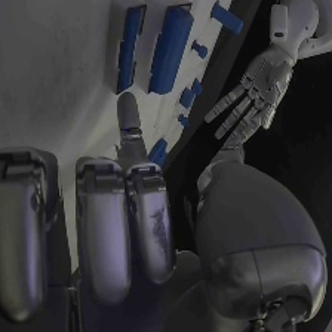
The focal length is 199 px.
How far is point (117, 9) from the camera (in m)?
0.130
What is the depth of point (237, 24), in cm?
24.1
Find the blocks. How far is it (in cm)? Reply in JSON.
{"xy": [171, 46], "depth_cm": 16.4}
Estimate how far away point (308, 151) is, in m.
0.787
